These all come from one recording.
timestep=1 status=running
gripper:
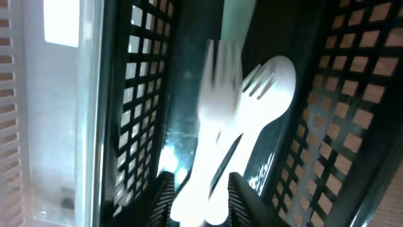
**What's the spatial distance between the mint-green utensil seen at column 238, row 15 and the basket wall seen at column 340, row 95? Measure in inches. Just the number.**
3.3

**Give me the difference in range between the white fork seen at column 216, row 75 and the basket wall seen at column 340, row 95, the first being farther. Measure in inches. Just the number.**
1.3

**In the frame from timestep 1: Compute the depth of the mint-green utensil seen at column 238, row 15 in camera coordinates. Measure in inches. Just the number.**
5.6

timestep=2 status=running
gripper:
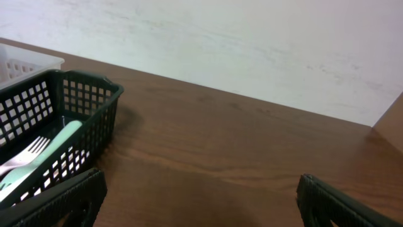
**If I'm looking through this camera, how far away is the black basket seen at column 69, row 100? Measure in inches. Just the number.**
13.5

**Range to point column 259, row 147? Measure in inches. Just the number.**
16.4

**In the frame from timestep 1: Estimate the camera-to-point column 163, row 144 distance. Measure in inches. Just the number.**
6.8

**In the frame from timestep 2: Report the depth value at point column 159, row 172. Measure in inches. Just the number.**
12.1

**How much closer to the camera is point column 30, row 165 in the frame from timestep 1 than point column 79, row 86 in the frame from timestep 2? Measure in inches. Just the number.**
6.3

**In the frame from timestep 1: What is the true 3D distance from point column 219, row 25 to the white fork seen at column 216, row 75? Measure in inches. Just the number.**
1.4

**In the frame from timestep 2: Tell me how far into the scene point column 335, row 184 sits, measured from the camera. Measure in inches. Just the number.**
14.6

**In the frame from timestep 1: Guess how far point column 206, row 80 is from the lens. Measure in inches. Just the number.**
5.9

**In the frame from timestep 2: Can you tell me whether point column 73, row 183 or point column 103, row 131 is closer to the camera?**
point column 73, row 183

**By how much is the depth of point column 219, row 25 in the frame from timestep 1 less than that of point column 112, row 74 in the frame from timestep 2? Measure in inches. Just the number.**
16.0

